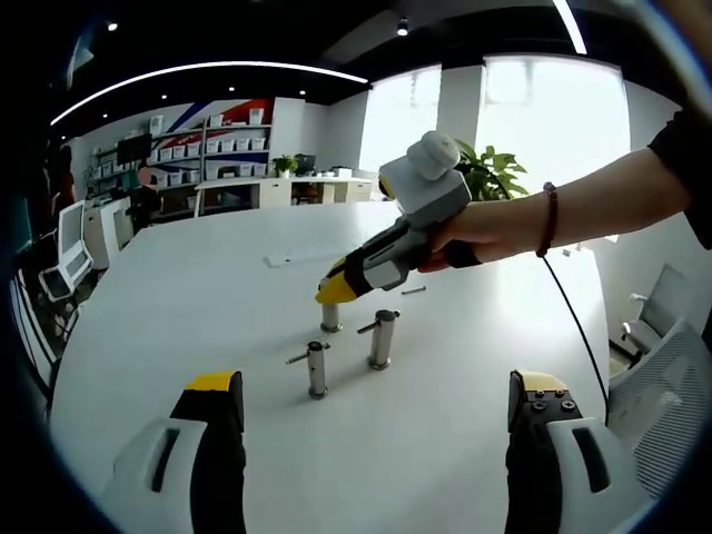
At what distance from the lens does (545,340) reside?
0.284m

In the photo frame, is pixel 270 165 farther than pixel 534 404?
Yes

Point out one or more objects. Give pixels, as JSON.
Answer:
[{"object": "potted plant", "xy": [488, 172]}]

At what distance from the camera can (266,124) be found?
414.3 centimetres

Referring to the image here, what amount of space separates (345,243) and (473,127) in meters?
2.588

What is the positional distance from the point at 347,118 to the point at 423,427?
17.487 feet

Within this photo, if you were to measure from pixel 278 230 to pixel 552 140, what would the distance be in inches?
99.60

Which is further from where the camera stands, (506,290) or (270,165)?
(270,165)

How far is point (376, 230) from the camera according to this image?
724 millimetres

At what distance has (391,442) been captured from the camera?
0.155m

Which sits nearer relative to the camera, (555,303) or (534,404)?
(534,404)

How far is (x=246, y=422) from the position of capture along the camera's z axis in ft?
0.488

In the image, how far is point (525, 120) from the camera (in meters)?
1.697

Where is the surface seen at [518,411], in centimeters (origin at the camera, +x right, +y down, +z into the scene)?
(5.9, 5.7, 6.8)

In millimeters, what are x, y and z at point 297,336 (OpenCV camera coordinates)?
(-88, 80, 264)

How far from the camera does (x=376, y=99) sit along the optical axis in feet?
11.596

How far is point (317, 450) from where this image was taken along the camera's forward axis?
0.141m

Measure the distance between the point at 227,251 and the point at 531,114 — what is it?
2806 mm
